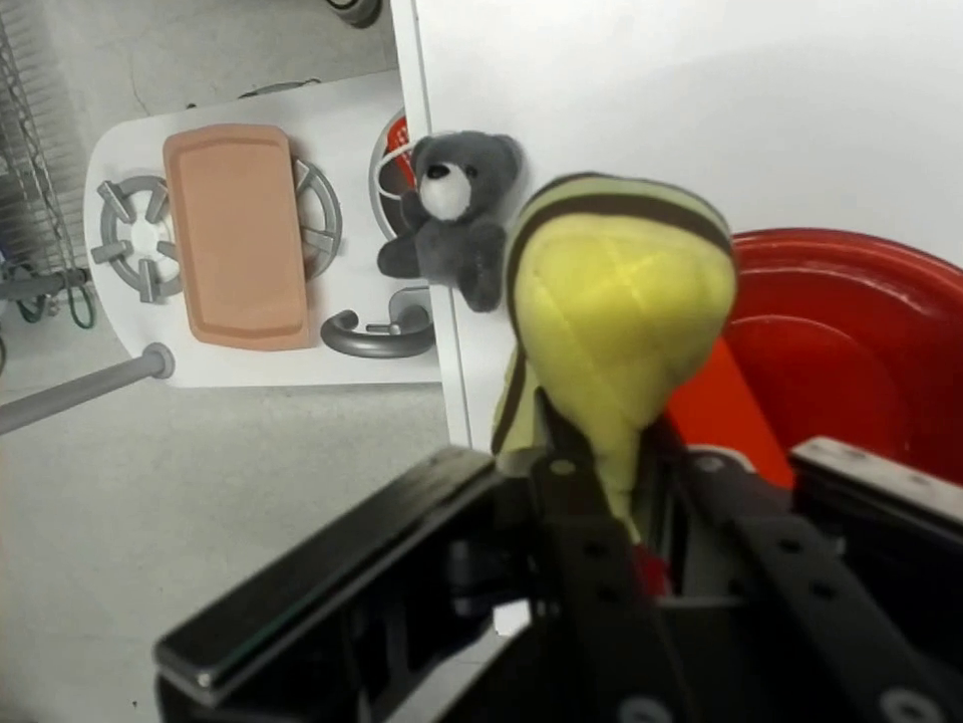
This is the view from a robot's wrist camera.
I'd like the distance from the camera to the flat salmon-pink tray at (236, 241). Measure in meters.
Around 0.739 m.
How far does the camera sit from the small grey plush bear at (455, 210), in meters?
Around 0.252 m.
